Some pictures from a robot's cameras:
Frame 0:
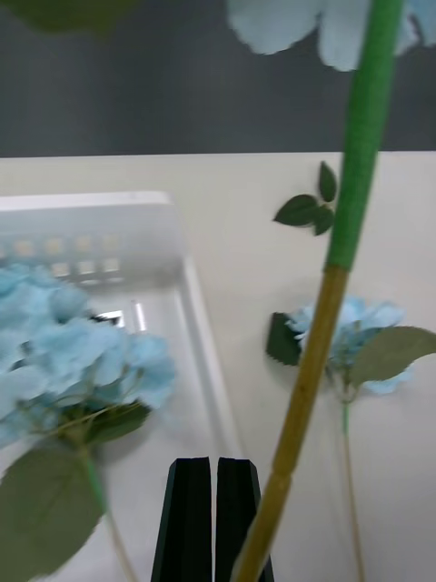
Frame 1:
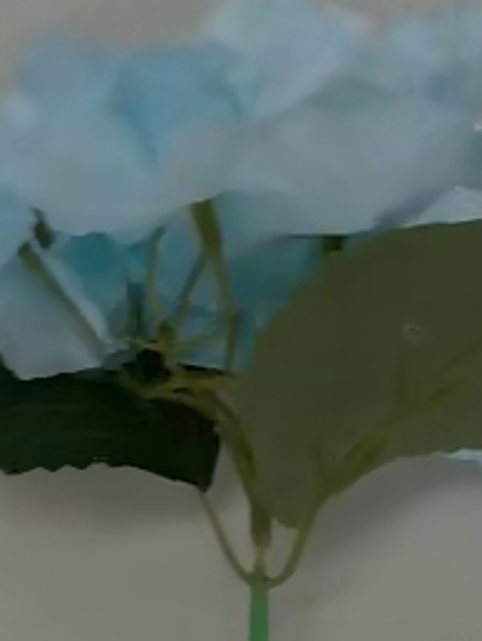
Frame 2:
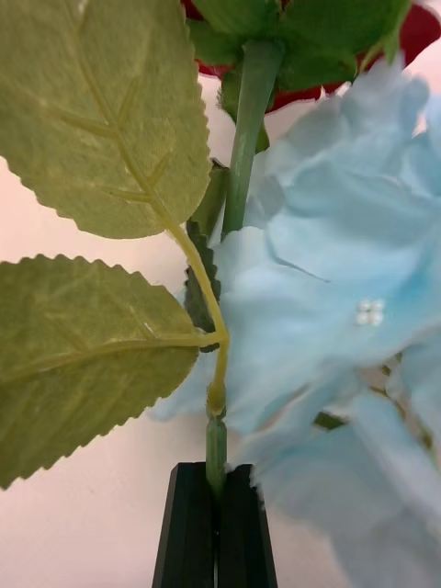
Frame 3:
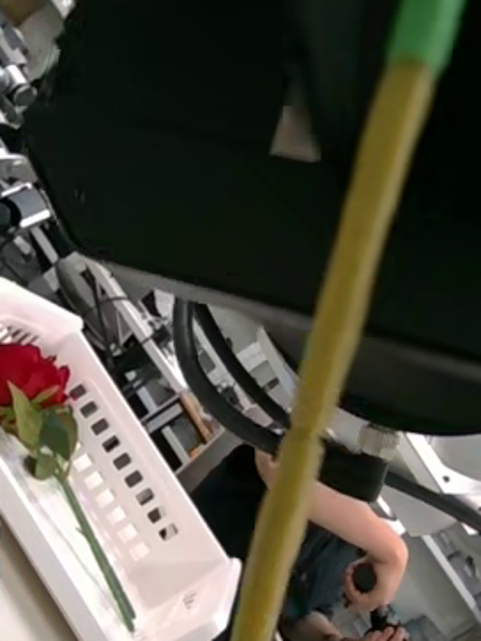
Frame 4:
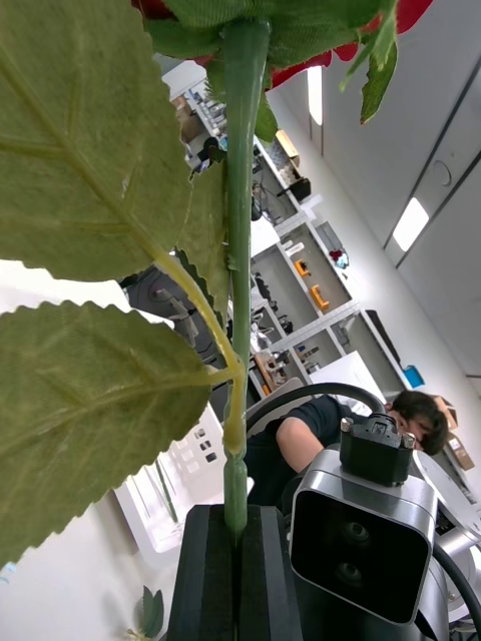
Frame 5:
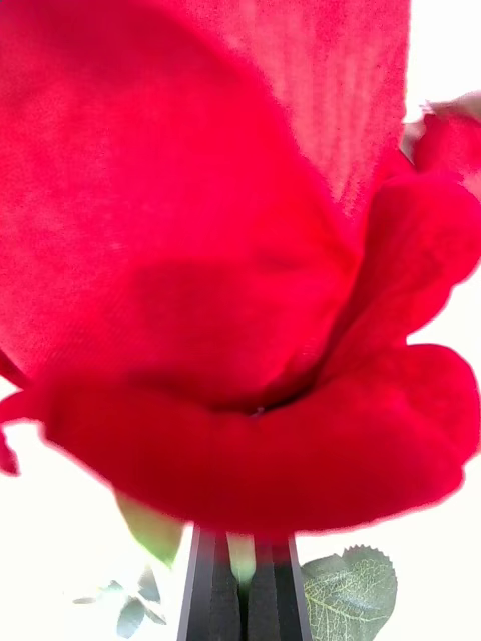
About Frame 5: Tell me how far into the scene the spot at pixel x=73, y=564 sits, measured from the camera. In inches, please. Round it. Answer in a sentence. That's 14 inches.
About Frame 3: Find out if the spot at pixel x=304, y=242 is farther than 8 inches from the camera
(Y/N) N
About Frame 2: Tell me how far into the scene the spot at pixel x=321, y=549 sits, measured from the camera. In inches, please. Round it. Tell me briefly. 6 inches.
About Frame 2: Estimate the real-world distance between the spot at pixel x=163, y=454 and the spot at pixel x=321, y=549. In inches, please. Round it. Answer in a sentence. The distance is about 3 inches.
